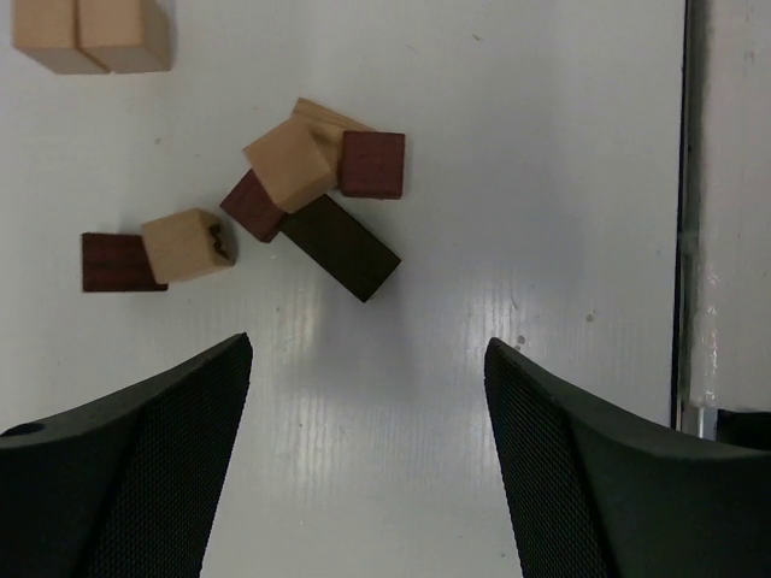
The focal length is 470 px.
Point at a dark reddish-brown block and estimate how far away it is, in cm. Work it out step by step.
Location: (374, 155)
Edges: (370, 197), (374, 132)
Size in the image = √((374 - 370)² + (197 - 132)²) = 65 px
True size ≈ 3.0 cm
Depth = focal length · true size / size in the image = 470 · 3.0 / 65 = 21.7 cm
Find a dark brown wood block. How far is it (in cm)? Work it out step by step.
Location: (322, 229)
Edges: (320, 266), (358, 223)
Size in the image = √((358 - 320)² + (266 - 223)²) = 57 px
True size ≈ 2.8 cm
Depth = focal length · true size / size in the image = 470 · 2.8 / 57 = 23.1 cm
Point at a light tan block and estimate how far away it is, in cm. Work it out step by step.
Location: (186, 246)
Edges: (149, 257), (221, 234)
Size in the image = √((221 - 149)² + (257 - 234)²) = 76 px
True size ≈ 3.6 cm
Depth = focal length · true size / size in the image = 470 · 3.6 / 76 = 22.3 cm
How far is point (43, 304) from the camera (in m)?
0.251
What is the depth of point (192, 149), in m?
0.247
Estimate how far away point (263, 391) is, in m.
0.253
